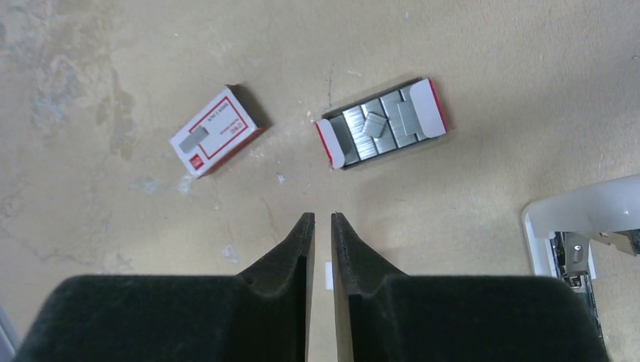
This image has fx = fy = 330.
Depth of the point at 619,205 from the viewer?

10.1 cm

Depth-wise, which is further back, the point at 83,103 or the point at 583,56?

the point at 83,103

Find the distance between the point at 415,256 and the camera.

23.6 cm

Measured from the camera, is the point at 555,50 farther than the point at 33,115? (yes/no)

no

